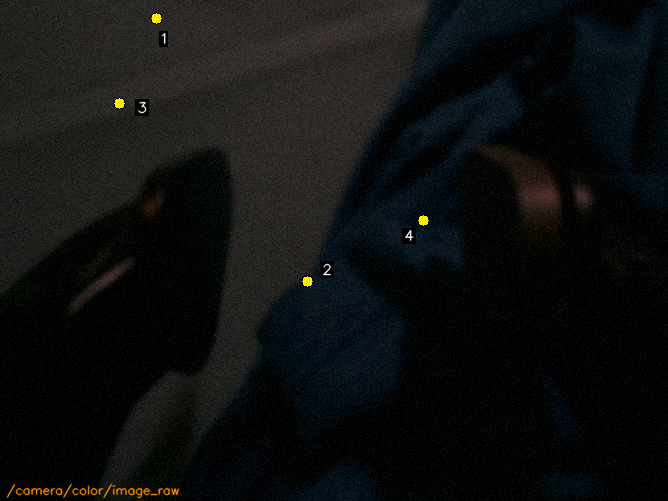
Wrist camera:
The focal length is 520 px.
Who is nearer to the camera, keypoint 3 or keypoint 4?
keypoint 4
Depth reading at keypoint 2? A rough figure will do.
approximately 132 mm
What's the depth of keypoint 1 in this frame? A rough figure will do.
approximately 167 mm
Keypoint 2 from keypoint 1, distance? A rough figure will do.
approximately 104 mm
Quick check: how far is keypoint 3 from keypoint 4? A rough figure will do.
approximately 104 mm
